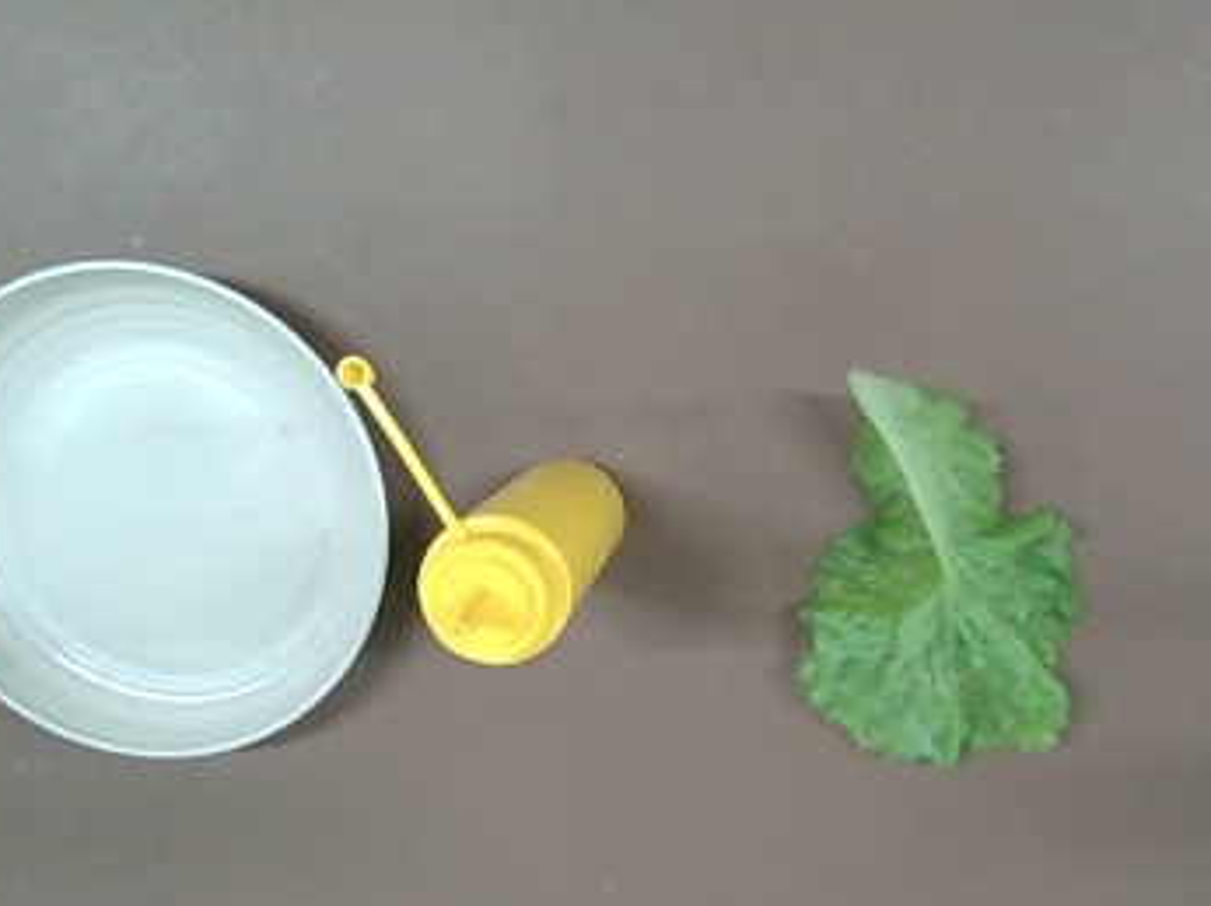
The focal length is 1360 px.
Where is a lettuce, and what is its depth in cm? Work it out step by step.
Location: (946, 596)
Opposite edges: (915, 759), (983, 430)
Size in the image = sqrt((983 - 915)^2 + (759 - 430)^2) = 336 px
Real size ≈ 13.9 cm
Distance = focal length * real size / size in the image = 1360 * 13.9 / 336 = 56.3 cm
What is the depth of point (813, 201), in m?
0.53
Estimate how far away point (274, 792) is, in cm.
58.0
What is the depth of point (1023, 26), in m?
0.51
